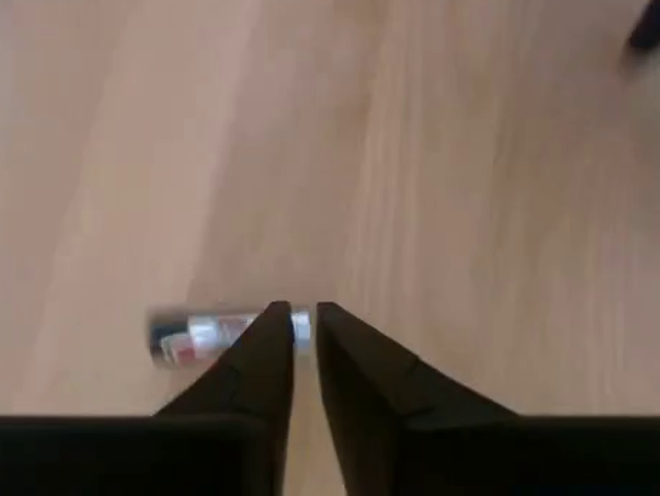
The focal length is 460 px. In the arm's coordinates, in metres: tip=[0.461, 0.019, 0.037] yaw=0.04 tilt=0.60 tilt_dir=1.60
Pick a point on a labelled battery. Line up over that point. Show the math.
Labelled battery: at (177, 336)
Going straight down, the gripper lands at: (298, 336)
Gap right in the picture ≈ -0.040 m
Gap up in the picture ≈ 0.000 m
Picture right, in the arm's axes = (cos(yaw), sin(yaw)) = (cos(0.04), sin(0.04)) = (0.999, 0.040)
Picture up, in the arm's axes = (-sin(yaw), cos(yaw)) = (-0.040, 0.999)
Move = gap right × picture right + gap up × picture up = -0.040 × (0.999, 0.040) + 0.000 × (-0.040, 0.999) = (-0.040, -0.002) m
New position = tip + move = (0.461, 0.019) + (-0.040, -0.002) = (0.421, 0.017) m
Distance to move = √((-0.040)² + (-0.002)²) = 0.040 m
Lined up to begin with (within 0.02 m)? 0.040 ≥ 0.02, so no
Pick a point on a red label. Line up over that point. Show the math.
Red label: at (215, 333)
Going straight down, the gripper lands at: (298, 336)
Gap right in the picture ≈ -0.028 m
Gap up in the picture ≈ 0.001 m
Picture right, in the arm's axes = (cos(yaw), sin(yaw)) = (cos(0.04), sin(0.04)) = (0.999, 0.040)
Picture up, in the arm's axes = (-sin(yaw), cos(yaw)) = (-0.040, 0.999)
Move = gap right × picture right + gap up × picture up = -0.028 × (0.999, 0.040) + 0.001 × (-0.040, 0.999) = (-0.028, 0.000) m
New position = tip + move = (0.461, 0.019) + (-0.028, 0.000) = (0.433, 0.019) m
Distance to move = √((-0.028)² + 0.000²) = 0.028 m
Lined up to begin with (within 0.02 m)? 0.028 ≥ 0.02, so no
